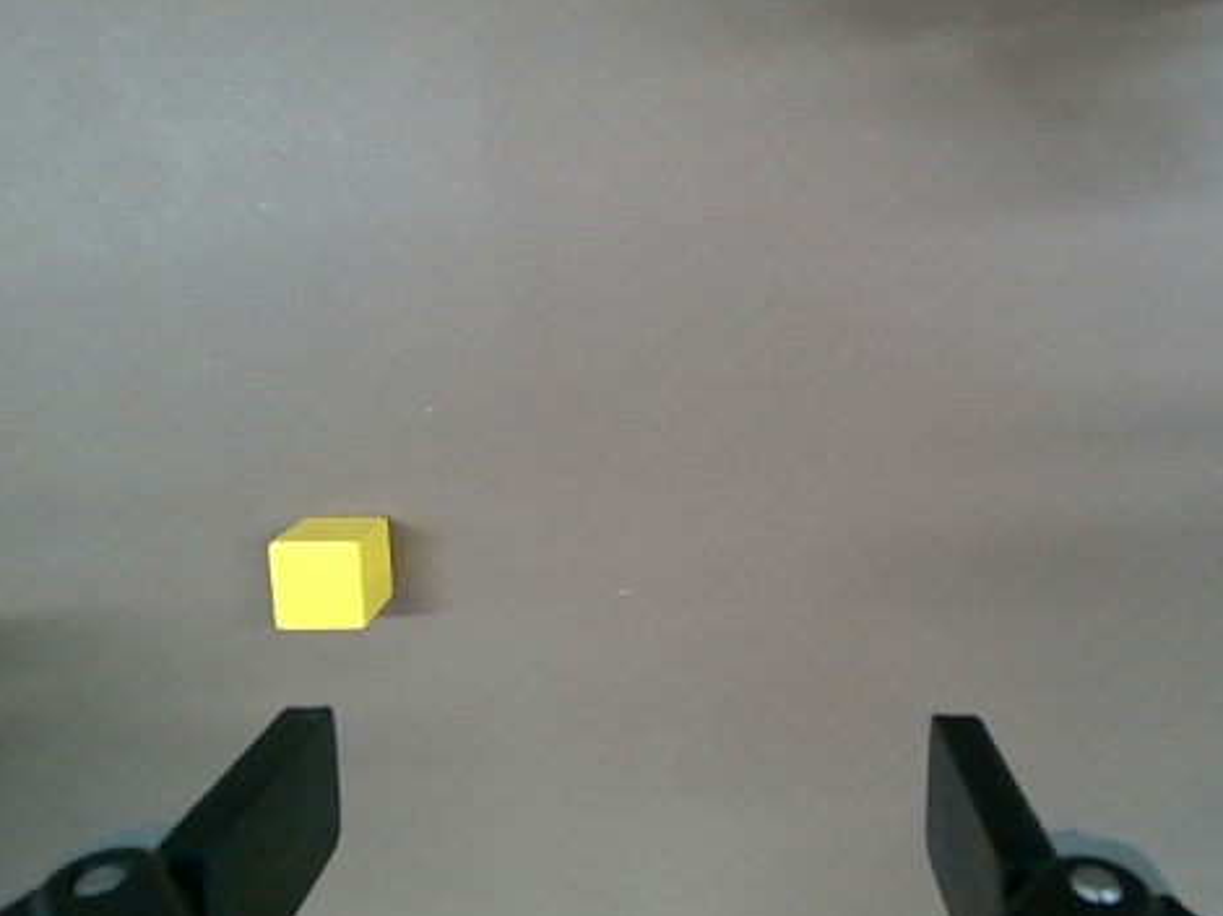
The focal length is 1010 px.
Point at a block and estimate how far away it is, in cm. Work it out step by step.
Location: (329, 563)
Edge pixels: (271, 573), (391, 573)
Size in pixels = 391 - 271 = 120 px
Physical size ≈ 6.4 cm
Distance from the camera = focal length × physical size / size in pixels = 1010 × 6.4 / 120 = 53.9 cm
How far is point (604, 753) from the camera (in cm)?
59.9
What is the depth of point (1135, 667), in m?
0.59
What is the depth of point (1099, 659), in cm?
58.6
